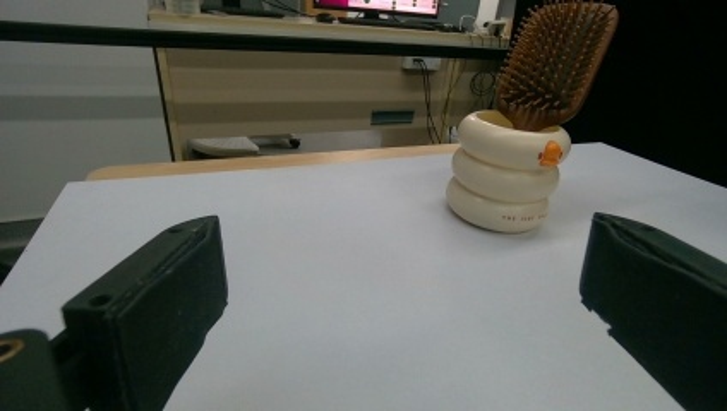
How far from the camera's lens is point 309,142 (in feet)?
7.312

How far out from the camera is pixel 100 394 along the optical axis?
2.23 inches

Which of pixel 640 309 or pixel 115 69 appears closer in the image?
pixel 640 309

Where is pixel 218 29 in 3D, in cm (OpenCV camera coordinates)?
(-46.4, -56.2, 118.2)

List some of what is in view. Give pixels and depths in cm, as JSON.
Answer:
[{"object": "cup", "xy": [504, 184], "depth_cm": 33.3}]

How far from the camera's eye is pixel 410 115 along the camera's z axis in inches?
66.50

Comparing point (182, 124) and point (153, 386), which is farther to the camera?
point (182, 124)

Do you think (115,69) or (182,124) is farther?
(182,124)

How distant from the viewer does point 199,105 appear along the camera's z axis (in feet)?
4.386

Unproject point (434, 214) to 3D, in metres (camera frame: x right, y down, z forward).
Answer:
(0.073, 0.010, 0.383)

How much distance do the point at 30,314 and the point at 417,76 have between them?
5.177ft

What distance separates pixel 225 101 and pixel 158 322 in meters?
1.445

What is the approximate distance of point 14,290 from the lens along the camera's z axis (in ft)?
0.801

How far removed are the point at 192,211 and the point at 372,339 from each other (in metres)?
0.220

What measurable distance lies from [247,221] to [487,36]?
157.8 centimetres

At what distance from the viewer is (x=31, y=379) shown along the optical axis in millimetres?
47

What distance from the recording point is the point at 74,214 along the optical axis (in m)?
0.329

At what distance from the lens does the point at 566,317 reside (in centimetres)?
26.2
